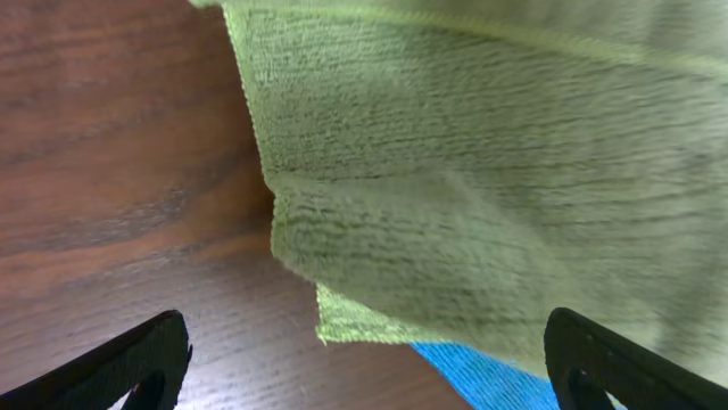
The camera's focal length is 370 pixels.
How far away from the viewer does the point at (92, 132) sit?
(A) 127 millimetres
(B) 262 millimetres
A
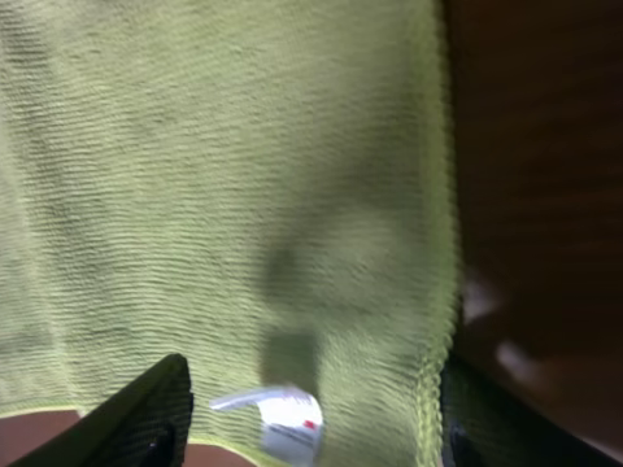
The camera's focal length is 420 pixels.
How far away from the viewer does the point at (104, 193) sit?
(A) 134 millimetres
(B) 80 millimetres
A
